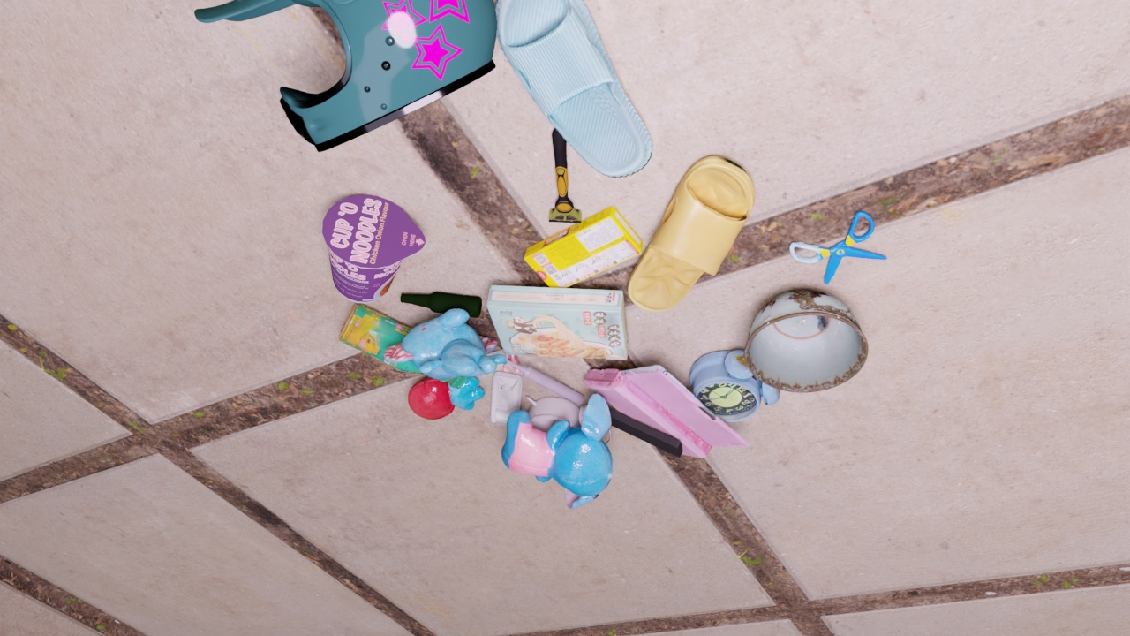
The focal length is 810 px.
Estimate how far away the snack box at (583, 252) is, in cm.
111.8
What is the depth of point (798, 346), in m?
1.069
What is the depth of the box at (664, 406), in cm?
128.0
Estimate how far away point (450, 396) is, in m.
1.342
